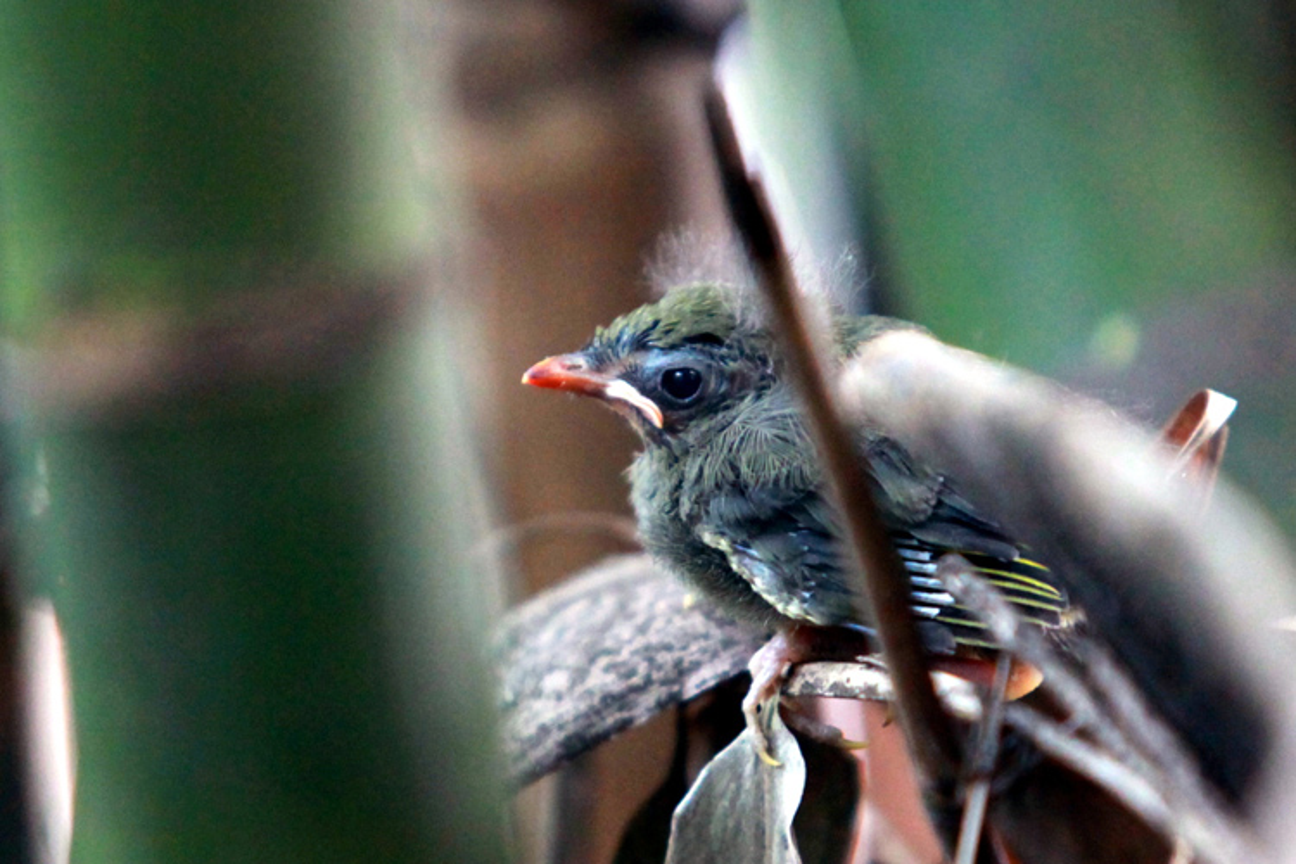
camera-to-thin twig at (837, 462) distance ... 9.5 inches.
depth reading for the point at (232, 284) ... 10.2 inches.
the point at (311, 173) depth (from camera) ... 10.4 inches.
distance from camera to the point at (410, 697) ... 10.8 inches.
depth of the point at (163, 517) ... 10.4 inches.
